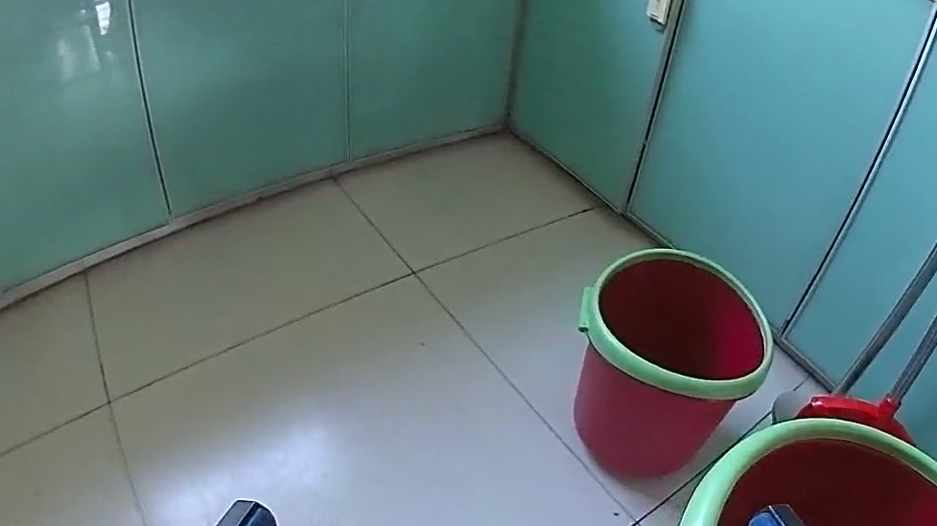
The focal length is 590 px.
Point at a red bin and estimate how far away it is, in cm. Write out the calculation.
Pixel: (681, 341)
Endpoints: (580, 436), (730, 276)
Apparent size = √((730 − 580)² + (436 − 276)²) = 219 px
True size ≈ 30.9 cm
Distance from the camera = focal length × true size ÷ apparent size = 590 × 30.9 ÷ 219 = 83.2 cm
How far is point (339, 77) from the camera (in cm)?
107.4
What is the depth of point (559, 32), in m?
1.15
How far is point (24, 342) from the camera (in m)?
0.83
